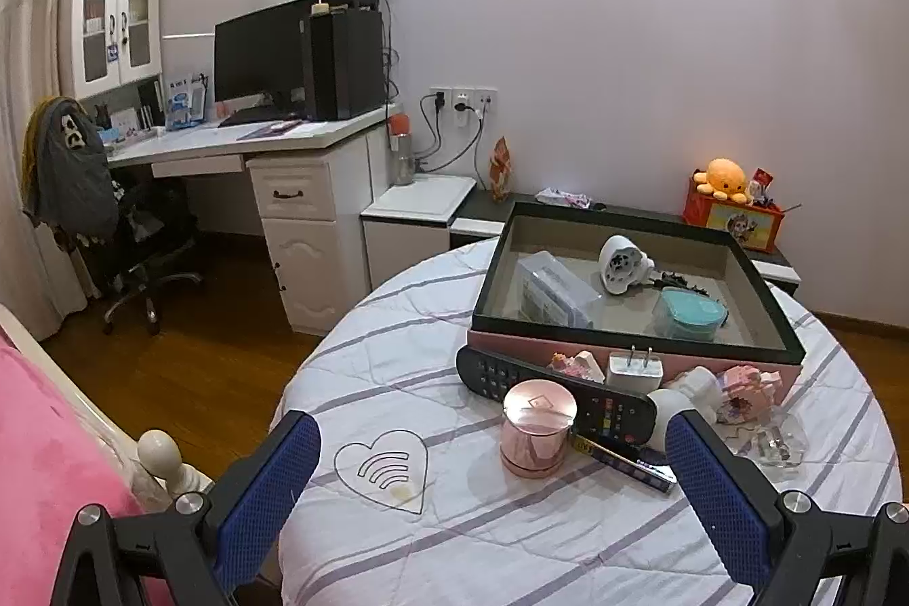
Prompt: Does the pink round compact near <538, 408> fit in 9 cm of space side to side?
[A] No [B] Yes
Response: [B] Yes

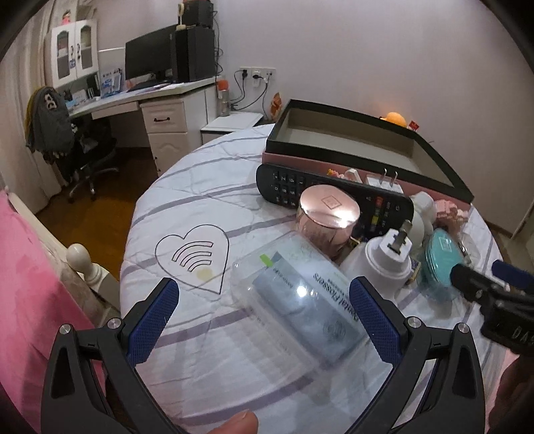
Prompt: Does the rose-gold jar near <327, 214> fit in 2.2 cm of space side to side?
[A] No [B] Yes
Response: [A] No

